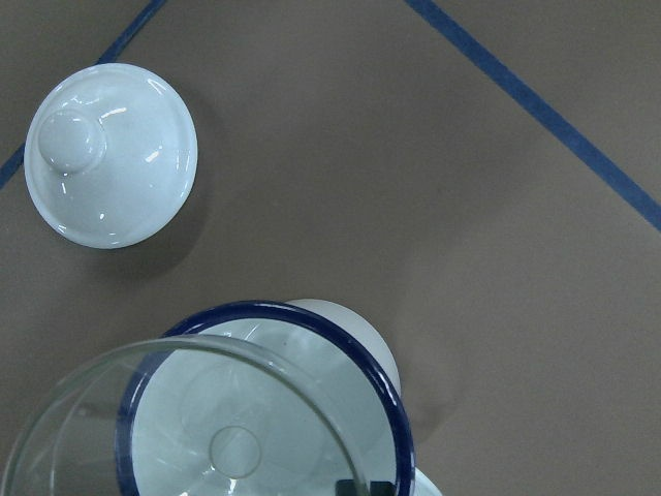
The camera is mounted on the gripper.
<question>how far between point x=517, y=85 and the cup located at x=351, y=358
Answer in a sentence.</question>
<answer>My estimate is 17.6 cm.</answer>
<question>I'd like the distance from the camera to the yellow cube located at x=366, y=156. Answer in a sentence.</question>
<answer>I don't see a yellow cube.</answer>
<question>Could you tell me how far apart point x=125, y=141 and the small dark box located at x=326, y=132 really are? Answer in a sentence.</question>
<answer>No small dark box in view, so I can't say.</answer>
